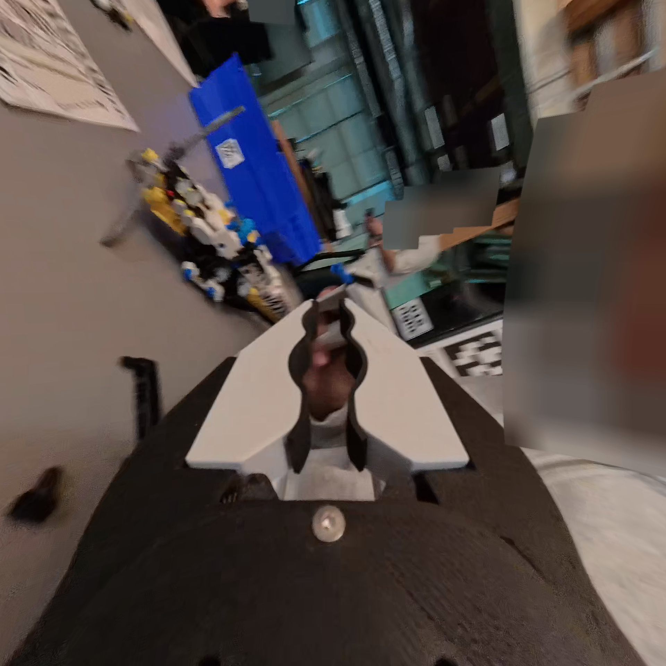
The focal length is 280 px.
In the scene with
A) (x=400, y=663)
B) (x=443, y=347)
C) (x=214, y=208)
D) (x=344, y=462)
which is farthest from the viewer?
(x=443, y=347)

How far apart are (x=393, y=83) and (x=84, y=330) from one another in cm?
590.8

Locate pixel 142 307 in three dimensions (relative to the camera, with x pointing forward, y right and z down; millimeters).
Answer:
(169, -115, -15)

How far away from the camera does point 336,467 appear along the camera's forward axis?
0.761 feet

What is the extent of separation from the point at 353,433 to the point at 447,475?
0.024 metres

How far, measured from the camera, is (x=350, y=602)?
0.041 metres

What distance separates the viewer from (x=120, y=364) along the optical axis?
13.9 cm

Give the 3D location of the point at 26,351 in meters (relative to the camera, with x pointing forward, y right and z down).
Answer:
(0.104, -0.114, 0.007)

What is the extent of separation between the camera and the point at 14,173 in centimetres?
12.7

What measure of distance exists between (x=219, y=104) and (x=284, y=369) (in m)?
0.561

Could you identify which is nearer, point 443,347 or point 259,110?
point 259,110

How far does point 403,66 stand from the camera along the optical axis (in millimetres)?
4231

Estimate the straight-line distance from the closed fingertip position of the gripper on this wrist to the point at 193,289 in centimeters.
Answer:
14.2

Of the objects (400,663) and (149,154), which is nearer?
(400,663)

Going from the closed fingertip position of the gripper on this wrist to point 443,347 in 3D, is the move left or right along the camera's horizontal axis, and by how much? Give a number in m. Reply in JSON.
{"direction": "right", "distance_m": 0.308}

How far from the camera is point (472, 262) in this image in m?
4.052

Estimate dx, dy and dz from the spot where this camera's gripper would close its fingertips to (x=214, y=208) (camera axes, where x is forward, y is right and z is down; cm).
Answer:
(6.7, -9.3, -8.3)

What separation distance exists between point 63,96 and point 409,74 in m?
5.261

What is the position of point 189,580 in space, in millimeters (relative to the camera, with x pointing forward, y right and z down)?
(43, -22, 38)

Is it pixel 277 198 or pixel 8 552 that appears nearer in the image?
pixel 8 552

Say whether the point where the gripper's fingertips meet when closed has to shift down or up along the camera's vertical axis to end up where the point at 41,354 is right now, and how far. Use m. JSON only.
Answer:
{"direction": "down", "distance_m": 0.023}

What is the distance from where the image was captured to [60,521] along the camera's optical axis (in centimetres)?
9.4

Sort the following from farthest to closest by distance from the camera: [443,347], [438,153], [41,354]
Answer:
[438,153]
[443,347]
[41,354]

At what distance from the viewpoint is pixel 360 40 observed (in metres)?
4.988

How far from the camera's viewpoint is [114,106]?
9.11 inches

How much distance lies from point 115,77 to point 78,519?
35.0 cm

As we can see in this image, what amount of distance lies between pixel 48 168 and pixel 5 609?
0.184 meters
